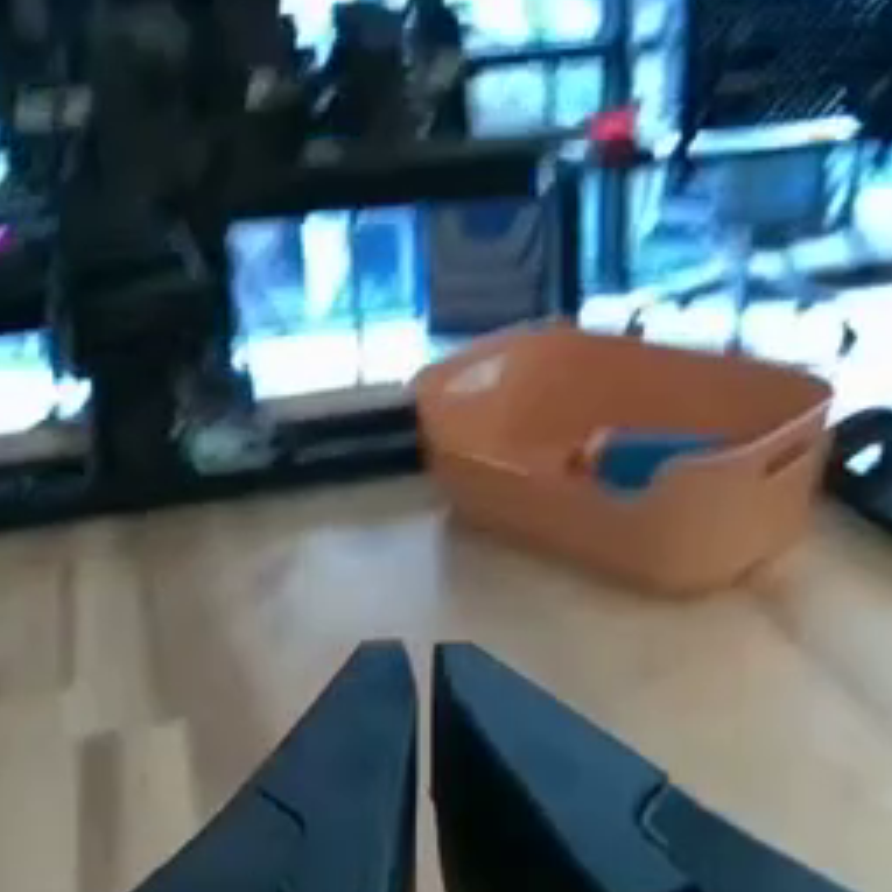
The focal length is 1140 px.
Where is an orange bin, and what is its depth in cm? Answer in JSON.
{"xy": [550, 386], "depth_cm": 69.0}
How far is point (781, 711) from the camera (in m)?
0.46
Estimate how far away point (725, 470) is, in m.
0.51
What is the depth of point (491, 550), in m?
0.60
